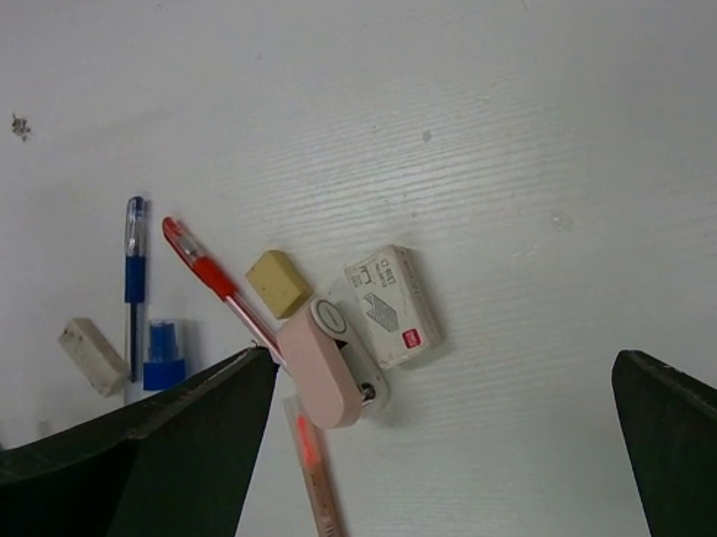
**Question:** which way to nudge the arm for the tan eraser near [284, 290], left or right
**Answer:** Left.

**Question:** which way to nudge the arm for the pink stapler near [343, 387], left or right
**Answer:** Left.

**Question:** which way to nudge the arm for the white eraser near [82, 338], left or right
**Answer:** Left.

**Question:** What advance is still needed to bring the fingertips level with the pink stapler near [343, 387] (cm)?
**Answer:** Roughly 6 centimeters.

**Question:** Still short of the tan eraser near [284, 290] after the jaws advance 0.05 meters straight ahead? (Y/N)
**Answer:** Y.

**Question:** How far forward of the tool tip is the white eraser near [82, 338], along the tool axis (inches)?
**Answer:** Roughly 5 inches.

